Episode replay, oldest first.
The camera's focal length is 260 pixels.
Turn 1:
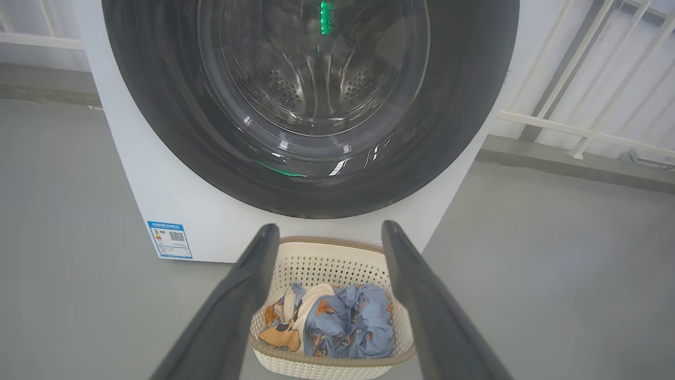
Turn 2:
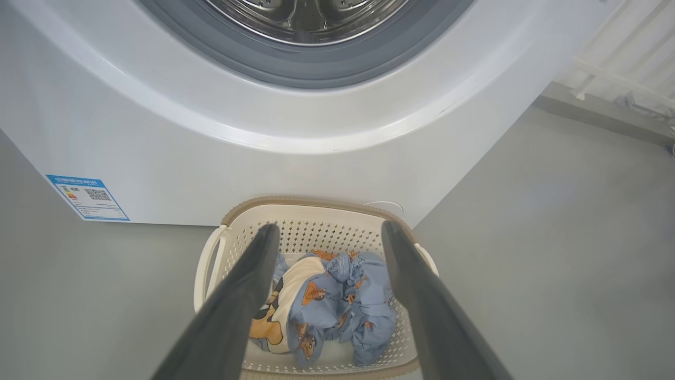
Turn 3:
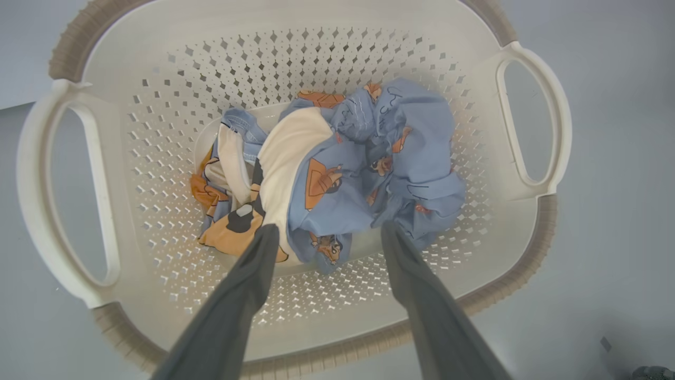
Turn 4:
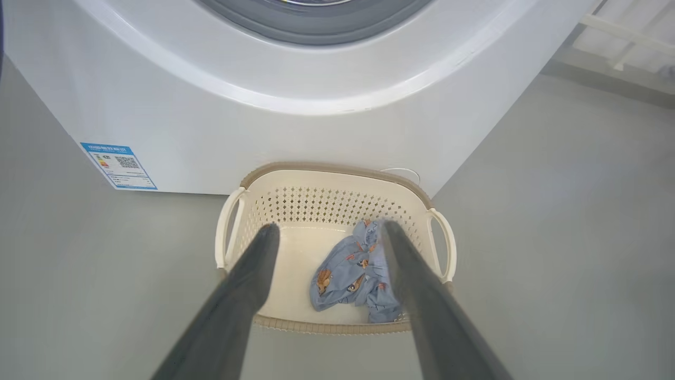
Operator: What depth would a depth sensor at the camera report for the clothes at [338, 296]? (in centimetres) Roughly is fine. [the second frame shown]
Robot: 39 centimetres
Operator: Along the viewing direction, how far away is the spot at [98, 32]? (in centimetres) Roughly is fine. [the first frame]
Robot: 31 centimetres
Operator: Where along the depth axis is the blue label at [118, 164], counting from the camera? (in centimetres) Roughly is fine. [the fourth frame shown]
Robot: 38 centimetres
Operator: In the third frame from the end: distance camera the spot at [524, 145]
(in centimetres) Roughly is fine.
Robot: 95 centimetres
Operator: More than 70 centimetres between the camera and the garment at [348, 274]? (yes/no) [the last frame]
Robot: no
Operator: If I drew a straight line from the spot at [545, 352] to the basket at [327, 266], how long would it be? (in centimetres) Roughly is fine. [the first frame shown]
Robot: 51 centimetres
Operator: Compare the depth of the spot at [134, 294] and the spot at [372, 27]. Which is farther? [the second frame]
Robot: the spot at [134, 294]
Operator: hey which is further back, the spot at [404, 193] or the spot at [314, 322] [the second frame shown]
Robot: the spot at [404, 193]
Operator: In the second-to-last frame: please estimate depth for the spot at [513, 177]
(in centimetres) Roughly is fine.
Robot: 22 centimetres
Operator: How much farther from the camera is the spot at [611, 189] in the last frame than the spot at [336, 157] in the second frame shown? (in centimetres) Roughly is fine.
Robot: 38 centimetres
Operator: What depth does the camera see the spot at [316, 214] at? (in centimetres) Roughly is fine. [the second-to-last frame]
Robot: 21 centimetres
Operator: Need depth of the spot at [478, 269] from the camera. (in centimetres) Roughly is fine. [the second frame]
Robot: 56 centimetres
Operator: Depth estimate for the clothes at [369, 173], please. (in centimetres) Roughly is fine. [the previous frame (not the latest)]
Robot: 27 centimetres
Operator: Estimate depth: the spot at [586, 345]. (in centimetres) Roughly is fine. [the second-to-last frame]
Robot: 31 centimetres
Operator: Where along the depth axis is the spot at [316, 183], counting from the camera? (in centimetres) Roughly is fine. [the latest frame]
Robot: 42 centimetres
